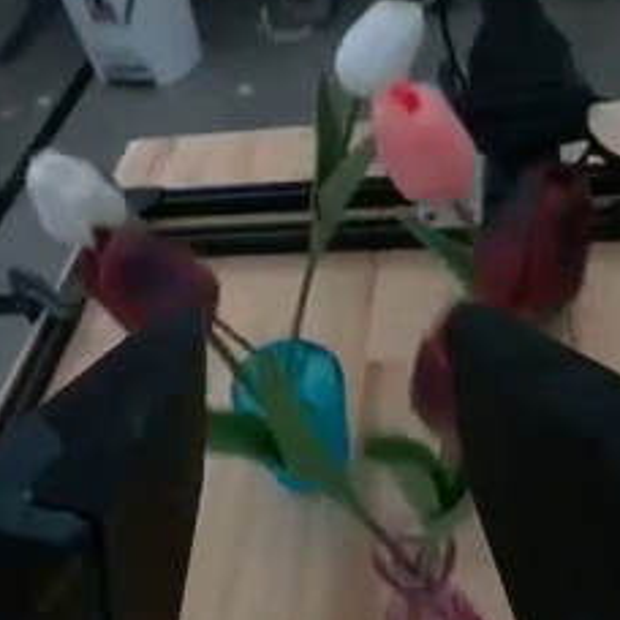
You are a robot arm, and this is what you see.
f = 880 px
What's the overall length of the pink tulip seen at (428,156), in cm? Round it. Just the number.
5
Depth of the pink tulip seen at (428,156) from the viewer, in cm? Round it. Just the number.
30
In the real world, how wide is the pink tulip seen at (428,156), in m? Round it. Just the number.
0.03
